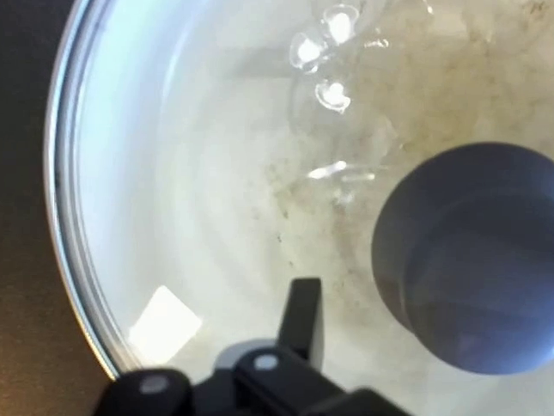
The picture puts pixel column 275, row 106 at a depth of 273mm.
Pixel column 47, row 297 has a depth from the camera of 316mm.
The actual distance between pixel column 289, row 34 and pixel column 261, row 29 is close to 11mm.
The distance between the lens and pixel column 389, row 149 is 273mm.
